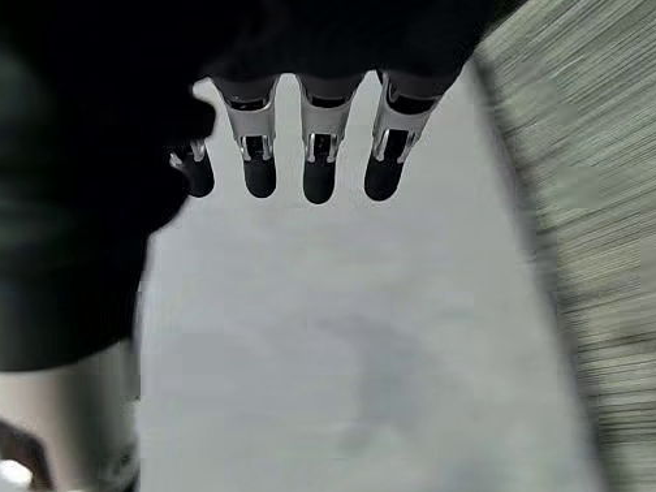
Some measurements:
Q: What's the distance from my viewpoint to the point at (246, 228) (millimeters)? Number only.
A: 383
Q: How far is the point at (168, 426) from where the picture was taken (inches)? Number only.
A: 10.9
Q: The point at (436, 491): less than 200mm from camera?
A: no
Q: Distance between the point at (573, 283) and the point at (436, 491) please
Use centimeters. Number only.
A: 44.4
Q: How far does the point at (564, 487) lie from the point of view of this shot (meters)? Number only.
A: 0.534
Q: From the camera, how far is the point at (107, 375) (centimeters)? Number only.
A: 8.4
